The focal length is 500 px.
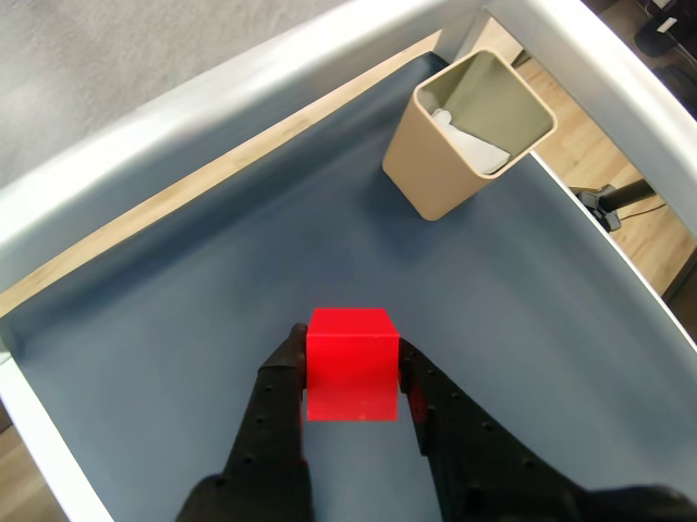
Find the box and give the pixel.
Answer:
(437, 164)

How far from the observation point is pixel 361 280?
0.295 metres

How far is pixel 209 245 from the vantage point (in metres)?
0.283

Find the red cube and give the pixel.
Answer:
(351,362)
